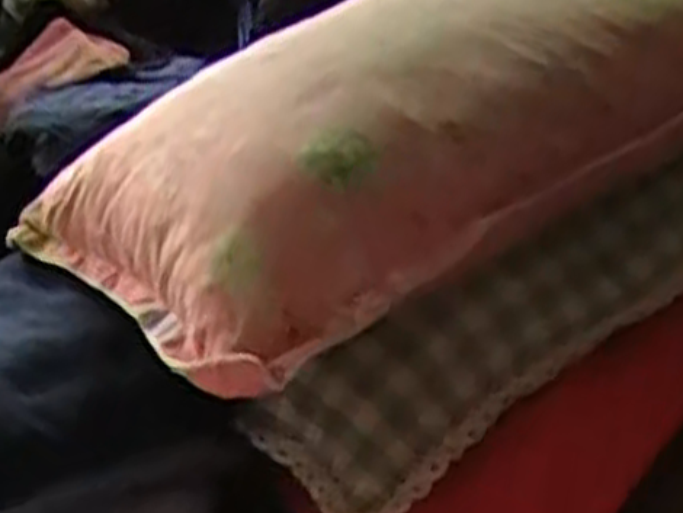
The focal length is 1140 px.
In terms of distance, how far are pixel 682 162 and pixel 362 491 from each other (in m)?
0.349

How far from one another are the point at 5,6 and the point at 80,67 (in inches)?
6.74

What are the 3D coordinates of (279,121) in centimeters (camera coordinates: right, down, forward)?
(-3.8, -8.4, 72.1)

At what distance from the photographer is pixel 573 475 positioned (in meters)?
0.865

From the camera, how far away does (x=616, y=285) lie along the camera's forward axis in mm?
870

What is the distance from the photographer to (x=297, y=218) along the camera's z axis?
0.666 meters

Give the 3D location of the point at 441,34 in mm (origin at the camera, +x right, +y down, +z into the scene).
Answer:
(71, -158, 812)

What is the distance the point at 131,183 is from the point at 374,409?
22.0cm

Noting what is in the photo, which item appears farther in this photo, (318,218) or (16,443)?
(16,443)

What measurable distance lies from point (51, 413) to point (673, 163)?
48.1cm

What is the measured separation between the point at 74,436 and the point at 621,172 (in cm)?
41.7

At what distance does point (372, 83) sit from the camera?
74.7 centimetres

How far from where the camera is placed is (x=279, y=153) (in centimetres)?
71.0

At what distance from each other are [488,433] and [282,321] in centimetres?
22.1

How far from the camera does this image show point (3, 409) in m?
0.736

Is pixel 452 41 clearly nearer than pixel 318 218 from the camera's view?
No

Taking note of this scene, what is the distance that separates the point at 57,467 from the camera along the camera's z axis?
0.759 m

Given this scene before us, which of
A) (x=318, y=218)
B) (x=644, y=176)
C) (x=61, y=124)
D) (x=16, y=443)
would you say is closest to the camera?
(x=318, y=218)

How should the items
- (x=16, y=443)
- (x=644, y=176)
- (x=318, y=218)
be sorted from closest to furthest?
(x=318, y=218)
(x=16, y=443)
(x=644, y=176)

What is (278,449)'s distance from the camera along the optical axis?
0.814 meters

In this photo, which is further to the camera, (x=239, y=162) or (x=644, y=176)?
(x=644, y=176)

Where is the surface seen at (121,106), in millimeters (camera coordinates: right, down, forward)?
(-190, -129, 1006)

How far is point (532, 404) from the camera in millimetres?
819
